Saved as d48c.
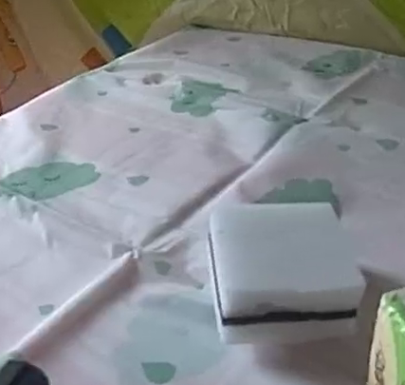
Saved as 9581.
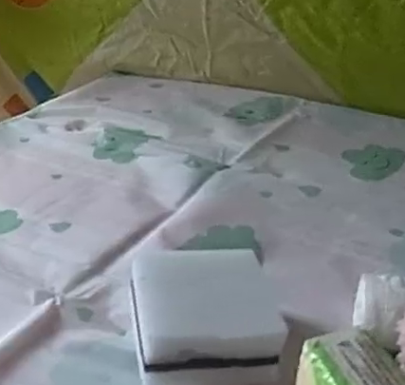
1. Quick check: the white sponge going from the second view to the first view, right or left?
Right
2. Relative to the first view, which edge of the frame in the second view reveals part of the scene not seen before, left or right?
Right
